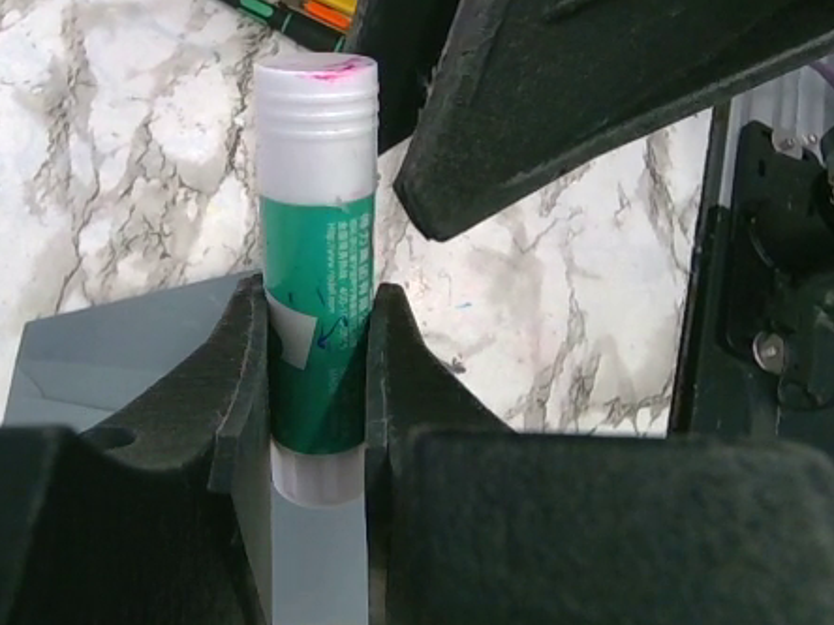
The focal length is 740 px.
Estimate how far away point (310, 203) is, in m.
0.114
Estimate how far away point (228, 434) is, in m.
0.076
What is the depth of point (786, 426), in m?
0.470
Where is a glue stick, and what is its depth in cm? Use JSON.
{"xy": [316, 100], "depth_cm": 10.9}
